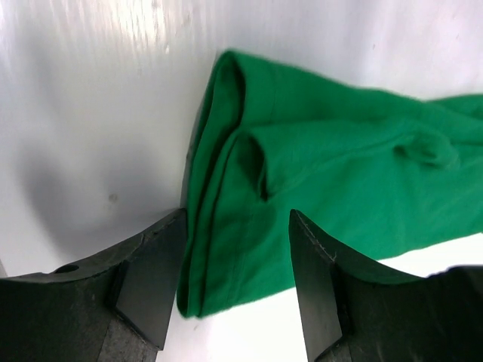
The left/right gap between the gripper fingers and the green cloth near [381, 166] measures 3.7 inches right.
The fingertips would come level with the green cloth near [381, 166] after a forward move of 2.0 inches.
